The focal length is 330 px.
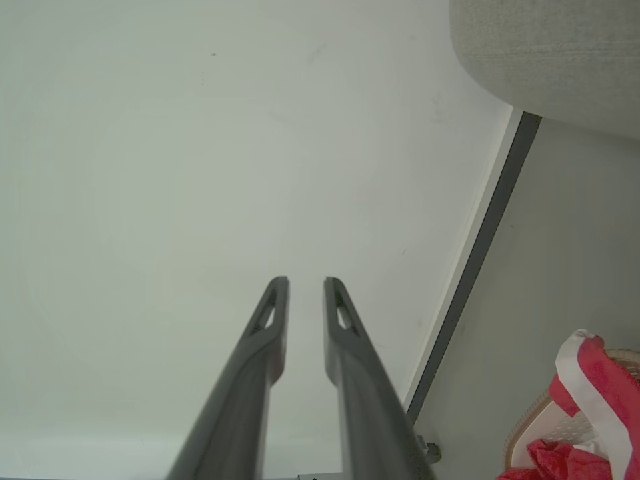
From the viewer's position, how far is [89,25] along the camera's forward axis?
485 mm

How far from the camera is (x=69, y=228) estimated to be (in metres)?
0.616

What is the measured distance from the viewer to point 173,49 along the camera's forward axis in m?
0.512

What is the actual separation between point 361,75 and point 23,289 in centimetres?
81.4

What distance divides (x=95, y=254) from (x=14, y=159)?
21.4 cm

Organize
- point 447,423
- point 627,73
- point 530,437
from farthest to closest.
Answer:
1. point 447,423
2. point 530,437
3. point 627,73

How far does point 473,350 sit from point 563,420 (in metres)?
0.421

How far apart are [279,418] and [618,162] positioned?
38.59 inches

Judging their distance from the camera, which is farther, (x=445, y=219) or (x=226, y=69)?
(x=445, y=219)

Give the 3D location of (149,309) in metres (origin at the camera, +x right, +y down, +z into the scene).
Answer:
(-0.394, 0.160, 0.721)

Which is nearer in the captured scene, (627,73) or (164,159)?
(627,73)

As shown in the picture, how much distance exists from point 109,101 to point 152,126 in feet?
0.244

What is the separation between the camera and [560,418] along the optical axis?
0.392 metres

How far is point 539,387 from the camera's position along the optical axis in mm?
593

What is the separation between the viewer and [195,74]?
20.86 inches

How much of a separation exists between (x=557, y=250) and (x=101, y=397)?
3.741 ft

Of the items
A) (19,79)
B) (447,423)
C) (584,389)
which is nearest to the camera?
(584,389)

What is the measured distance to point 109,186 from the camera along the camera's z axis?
0.593 meters

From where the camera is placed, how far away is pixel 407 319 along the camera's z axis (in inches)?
31.45

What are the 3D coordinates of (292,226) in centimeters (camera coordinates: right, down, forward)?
(-5.8, -2.8, 66.2)

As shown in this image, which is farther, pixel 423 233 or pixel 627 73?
pixel 423 233

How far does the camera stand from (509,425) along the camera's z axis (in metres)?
0.650

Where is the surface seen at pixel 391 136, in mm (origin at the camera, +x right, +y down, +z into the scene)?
(128, -186, 602)
